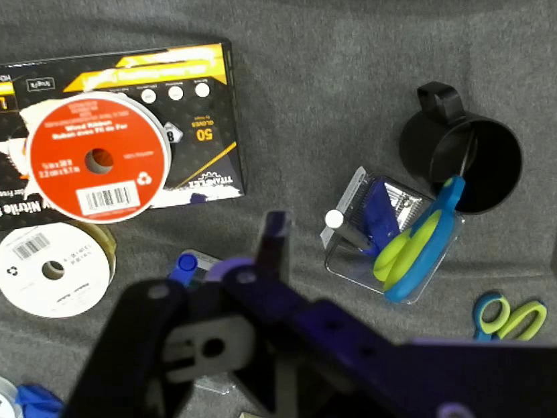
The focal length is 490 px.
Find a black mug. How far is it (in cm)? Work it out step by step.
Pixel: (472, 140)
Opposite edges: (411, 118), (511, 190)
Span in pixels = √((511 − 411)² + (190 − 118)²) = 123 px
Physical span ≈ 11.6 cm
Distance = focal length × physical span ÷ span in pixels = 490 × 11.6 ÷ 123 = 46.2 cm
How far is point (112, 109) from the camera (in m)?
0.36
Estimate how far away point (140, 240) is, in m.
0.49
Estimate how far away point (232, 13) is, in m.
0.44
